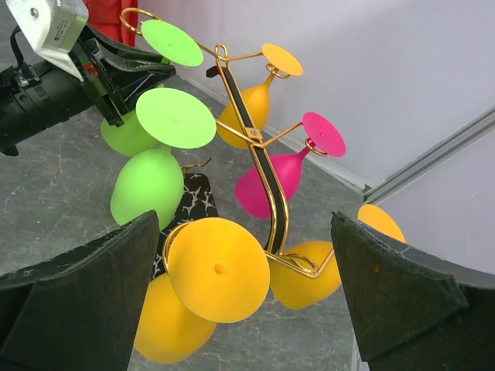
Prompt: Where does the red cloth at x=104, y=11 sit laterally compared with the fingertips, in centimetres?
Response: 18.4 centimetres to the left.

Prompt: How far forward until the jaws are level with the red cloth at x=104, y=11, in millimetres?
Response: Approx. 343 millimetres.

